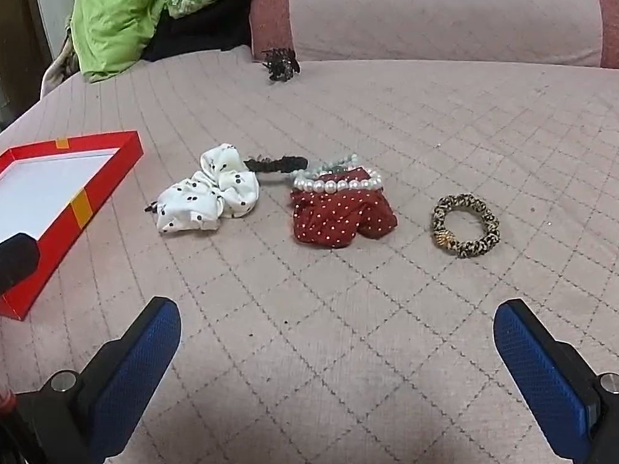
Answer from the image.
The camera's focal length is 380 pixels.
> Does the width of the cherry scrunchie at (328, 220) exceed 0.7 inches?
yes
> In the photo, is the red-rimmed white tray at (43, 189) further right or further left than the cherry scrunchie at (328, 220)?
left
> Going by the photo, to move the white scrunchie at (222, 189) to where the red-rimmed white tray at (43, 189) is, would you go right or left?
left
